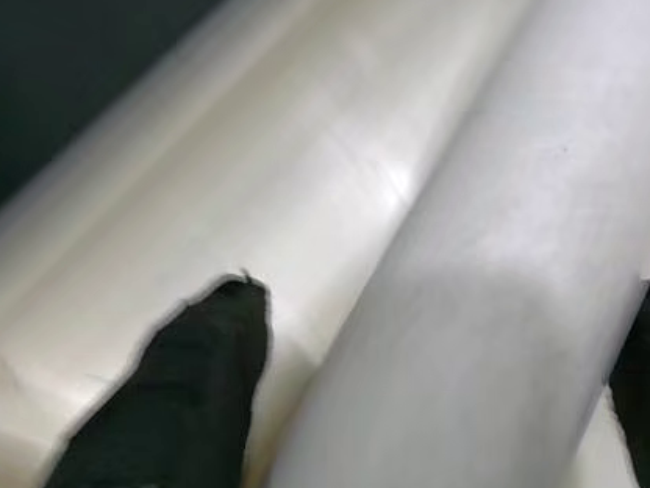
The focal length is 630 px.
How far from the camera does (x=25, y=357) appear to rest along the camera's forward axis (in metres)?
0.142

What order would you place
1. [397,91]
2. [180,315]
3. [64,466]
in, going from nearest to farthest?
[64,466] → [180,315] → [397,91]

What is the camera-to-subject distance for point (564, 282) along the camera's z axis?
0.079 m

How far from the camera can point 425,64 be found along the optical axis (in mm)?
140

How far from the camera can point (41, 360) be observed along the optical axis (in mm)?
142

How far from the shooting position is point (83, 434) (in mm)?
68

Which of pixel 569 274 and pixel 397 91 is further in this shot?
pixel 397 91

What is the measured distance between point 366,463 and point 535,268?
0.032m

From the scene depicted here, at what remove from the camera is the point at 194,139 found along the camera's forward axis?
0.147m

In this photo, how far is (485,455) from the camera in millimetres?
72

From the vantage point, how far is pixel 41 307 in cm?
14.5

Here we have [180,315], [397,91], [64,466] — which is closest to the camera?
[64,466]

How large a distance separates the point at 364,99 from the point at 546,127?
0.197 ft

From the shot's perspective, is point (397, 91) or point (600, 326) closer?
point (600, 326)

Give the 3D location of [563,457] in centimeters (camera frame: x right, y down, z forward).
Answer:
(2.9, 2.6, 7.6)

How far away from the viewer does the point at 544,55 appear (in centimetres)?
9.6

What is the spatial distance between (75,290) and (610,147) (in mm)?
114

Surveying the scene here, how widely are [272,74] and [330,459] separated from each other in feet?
0.315

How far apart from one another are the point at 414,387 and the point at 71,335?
0.307ft

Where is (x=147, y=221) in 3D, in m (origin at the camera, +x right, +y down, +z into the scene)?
(-0.039, -0.005, 0.145)

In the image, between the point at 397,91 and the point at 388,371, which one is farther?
the point at 397,91

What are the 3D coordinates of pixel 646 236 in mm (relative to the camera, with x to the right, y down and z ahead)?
(44, -1, 83)
